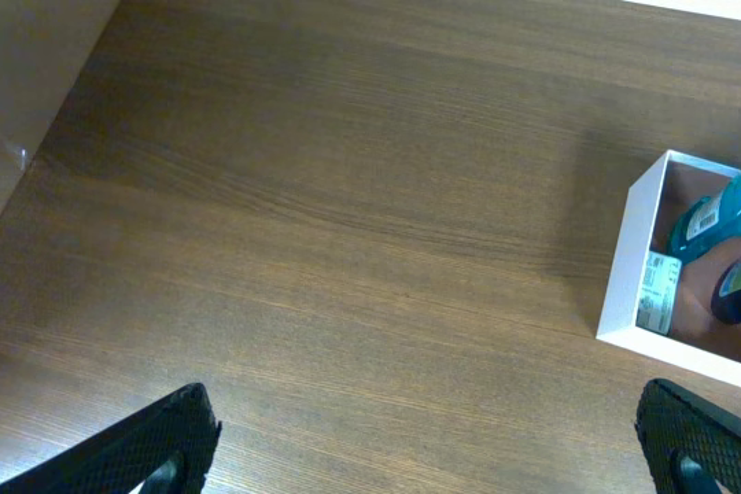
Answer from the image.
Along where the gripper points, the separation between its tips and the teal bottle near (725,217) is 31 centimeters.
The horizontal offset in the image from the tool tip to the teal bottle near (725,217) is 27 centimeters right.
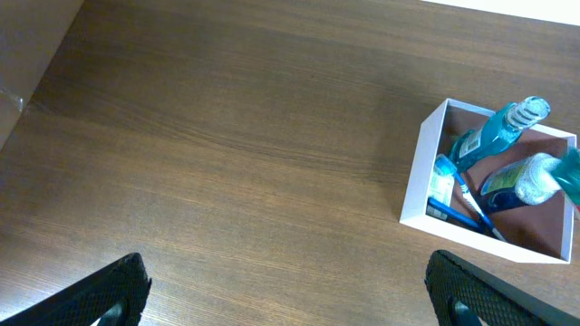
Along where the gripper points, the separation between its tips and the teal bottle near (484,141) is 31 centimeters.
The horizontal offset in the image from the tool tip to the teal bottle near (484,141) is 27 centimeters right.
